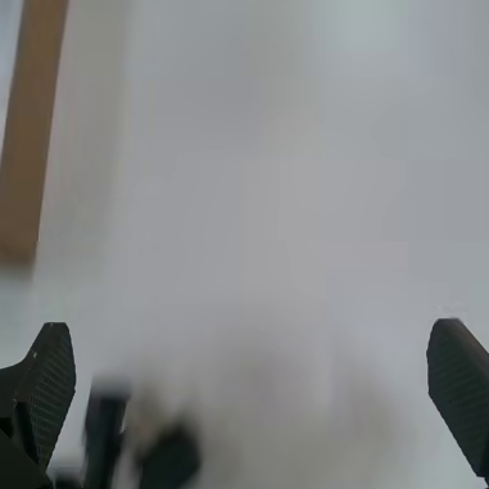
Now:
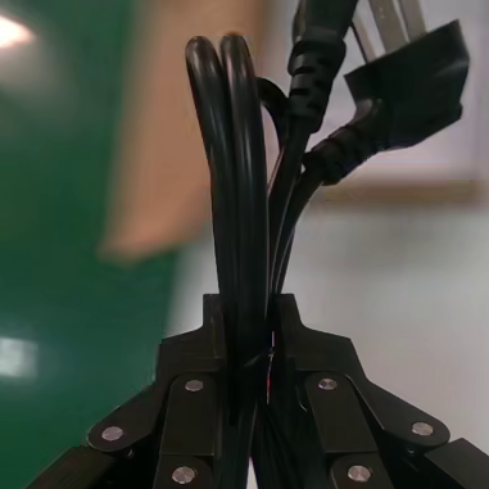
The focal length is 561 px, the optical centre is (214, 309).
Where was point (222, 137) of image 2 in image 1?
moved
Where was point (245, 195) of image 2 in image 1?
moved
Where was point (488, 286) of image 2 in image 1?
hidden
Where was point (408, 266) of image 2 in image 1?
out of view
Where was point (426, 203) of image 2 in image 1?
out of view
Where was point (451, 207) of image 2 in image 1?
out of view
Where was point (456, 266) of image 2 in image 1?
out of view
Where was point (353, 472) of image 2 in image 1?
on the gripper
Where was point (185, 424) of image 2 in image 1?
on the gripper
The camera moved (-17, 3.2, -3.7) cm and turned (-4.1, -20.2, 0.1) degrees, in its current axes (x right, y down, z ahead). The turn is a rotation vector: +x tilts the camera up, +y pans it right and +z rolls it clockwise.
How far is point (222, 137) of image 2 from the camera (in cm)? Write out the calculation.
Same point in image 1: it moved, so can't triangulate
Depth ~ 13.9 cm
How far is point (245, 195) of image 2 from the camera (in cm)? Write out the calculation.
Same point in image 1: it moved, so can't triangulate
Depth ~ 14.1 cm
